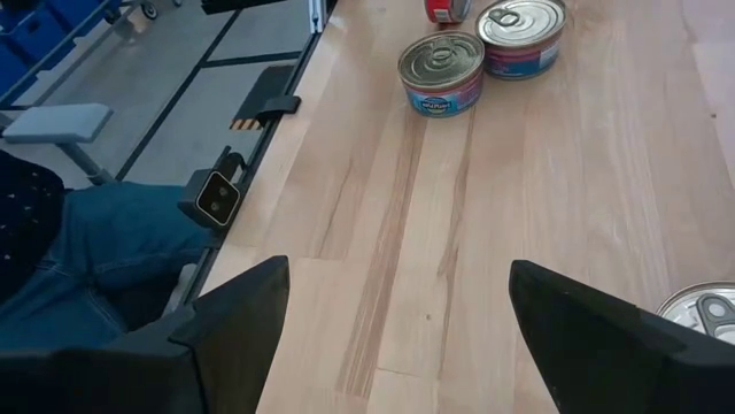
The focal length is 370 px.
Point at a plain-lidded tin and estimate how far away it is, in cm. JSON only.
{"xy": [519, 23], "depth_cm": 36.2}
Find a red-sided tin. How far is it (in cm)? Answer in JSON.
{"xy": [448, 16], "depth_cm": 43.8}
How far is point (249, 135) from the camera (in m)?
1.811
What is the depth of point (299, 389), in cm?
27.3
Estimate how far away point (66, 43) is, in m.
2.551
